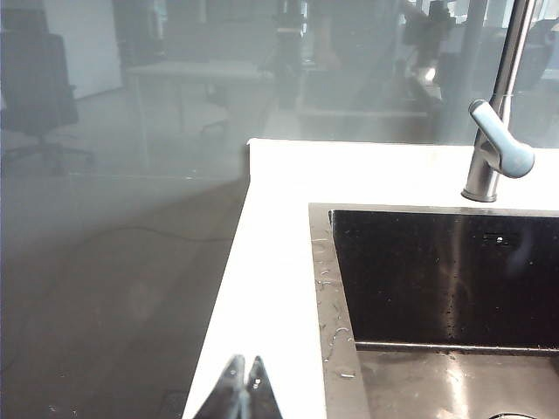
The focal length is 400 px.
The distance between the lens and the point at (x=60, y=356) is 79.0 centimetres.
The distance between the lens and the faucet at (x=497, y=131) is 46.2 centimetres.
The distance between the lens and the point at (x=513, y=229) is 50.4 centimetres.
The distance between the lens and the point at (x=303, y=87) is 59.1 centimetres.
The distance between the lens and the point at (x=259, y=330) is 28.5 centimetres.
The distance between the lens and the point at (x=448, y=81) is 58.6 centimetres.
